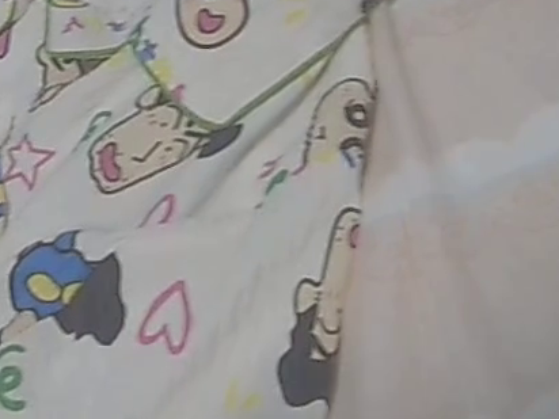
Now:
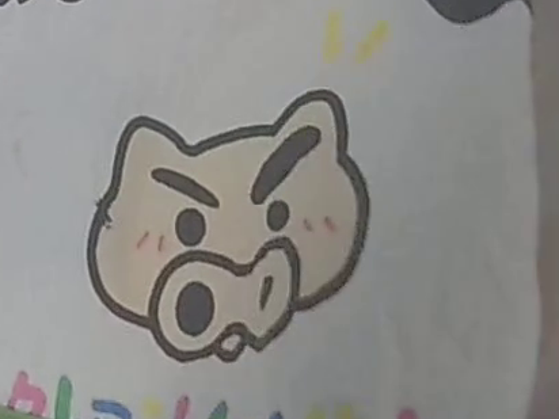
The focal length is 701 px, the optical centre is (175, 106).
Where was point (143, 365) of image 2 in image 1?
out of view
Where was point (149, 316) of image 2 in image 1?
out of view
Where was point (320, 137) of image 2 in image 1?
out of view
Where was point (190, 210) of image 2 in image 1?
out of view
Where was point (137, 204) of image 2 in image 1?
out of view
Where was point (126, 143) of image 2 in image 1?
out of view
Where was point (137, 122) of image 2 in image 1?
out of view
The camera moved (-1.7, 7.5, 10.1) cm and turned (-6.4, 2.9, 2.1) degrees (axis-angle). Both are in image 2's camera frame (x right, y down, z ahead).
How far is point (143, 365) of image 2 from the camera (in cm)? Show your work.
Same point in image 1: out of view, so can't triangulate
Depth by eye ≈ 10.6 cm
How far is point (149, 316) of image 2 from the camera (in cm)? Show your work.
Same point in image 1: out of view, so can't triangulate
Depth by eye ≈ 10.9 cm
